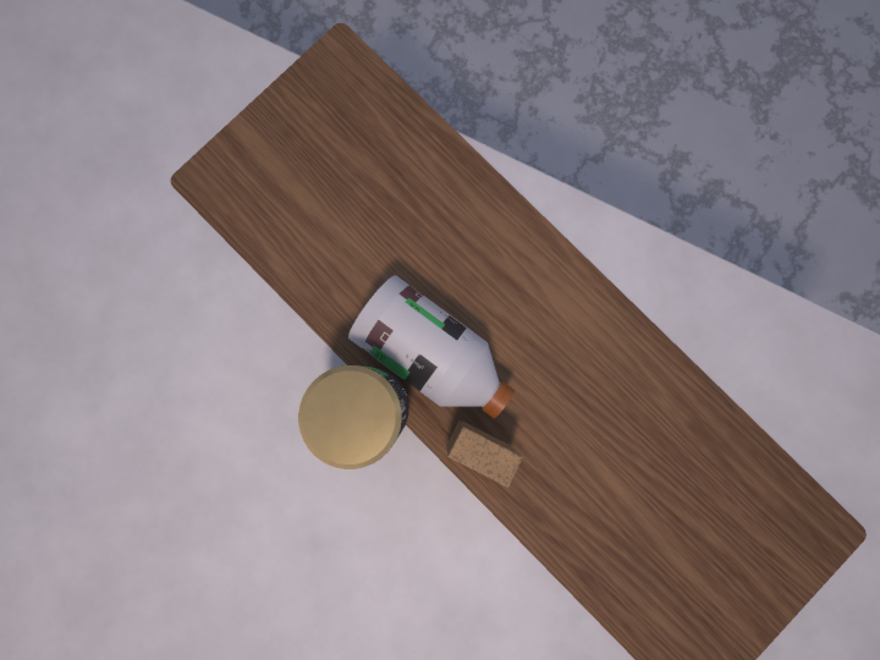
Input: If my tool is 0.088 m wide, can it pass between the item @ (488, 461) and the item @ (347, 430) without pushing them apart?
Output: No
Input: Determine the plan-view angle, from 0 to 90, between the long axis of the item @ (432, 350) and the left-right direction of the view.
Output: 36°
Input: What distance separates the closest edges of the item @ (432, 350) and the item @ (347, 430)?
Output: 0.004 m
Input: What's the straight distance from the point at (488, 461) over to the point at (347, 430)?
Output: 0.115 m
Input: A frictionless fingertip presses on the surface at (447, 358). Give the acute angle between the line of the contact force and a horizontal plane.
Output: 87°
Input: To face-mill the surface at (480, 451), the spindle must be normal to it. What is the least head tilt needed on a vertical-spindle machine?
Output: 0°
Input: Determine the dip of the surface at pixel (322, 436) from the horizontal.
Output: 0°
